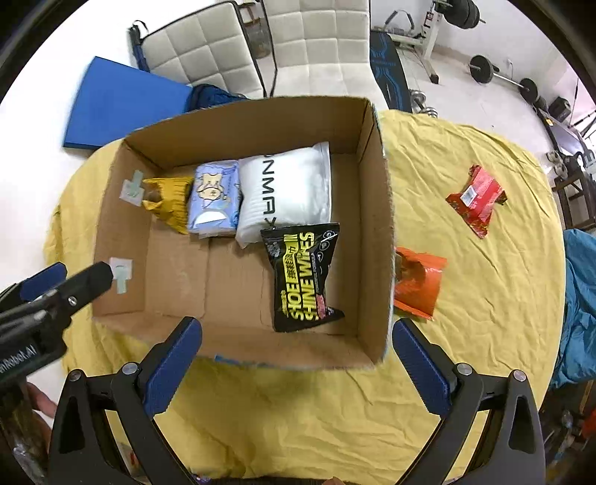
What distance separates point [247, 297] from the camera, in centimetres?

28.0 centimetres.

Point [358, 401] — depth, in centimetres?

24.5 centimetres.

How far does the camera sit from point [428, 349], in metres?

0.079 metres.

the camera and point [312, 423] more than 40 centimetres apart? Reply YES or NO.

NO.

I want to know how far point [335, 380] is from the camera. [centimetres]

25.4 centimetres.

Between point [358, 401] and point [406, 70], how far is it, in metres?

1.923 metres.

